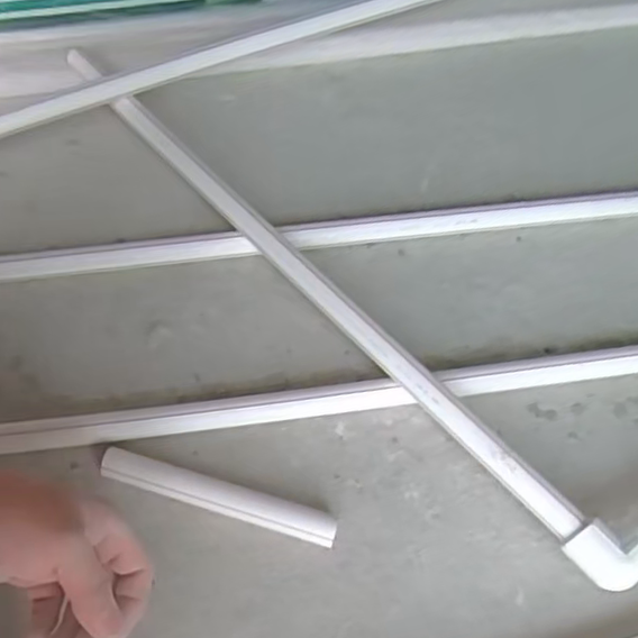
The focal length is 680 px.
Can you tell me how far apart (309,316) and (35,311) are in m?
0.27

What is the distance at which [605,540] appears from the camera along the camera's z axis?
20.03 inches

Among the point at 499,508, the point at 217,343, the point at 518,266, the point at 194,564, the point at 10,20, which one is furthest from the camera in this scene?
the point at 10,20

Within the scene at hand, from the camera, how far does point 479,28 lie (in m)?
0.92

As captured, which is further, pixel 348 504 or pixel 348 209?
pixel 348 209

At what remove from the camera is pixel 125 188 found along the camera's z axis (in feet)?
2.35

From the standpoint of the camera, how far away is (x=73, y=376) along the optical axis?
60.4cm

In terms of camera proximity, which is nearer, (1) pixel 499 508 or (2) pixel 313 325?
(1) pixel 499 508

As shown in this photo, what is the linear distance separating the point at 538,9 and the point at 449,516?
67.2cm

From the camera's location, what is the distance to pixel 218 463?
573 millimetres

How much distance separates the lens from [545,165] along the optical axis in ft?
2.67

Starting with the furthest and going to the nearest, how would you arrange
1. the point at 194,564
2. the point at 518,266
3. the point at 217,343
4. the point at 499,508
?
the point at 518,266 > the point at 217,343 > the point at 499,508 > the point at 194,564

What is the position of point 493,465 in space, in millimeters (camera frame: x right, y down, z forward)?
(134, 116, 550)

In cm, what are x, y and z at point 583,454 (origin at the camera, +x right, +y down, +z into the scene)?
(22.4, 11.9, 61.5)

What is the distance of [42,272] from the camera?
65.9cm

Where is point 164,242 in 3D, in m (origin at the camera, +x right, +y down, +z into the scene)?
(-0.155, -0.075, 0.675)

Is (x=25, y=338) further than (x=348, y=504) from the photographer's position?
Yes

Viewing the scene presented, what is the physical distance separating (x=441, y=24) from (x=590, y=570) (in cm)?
67.6

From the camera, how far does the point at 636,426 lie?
64.1 centimetres

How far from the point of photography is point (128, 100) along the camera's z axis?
76.3 cm

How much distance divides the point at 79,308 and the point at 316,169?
12.04 inches

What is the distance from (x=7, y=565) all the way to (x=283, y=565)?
0.788 ft

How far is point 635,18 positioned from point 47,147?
0.74m
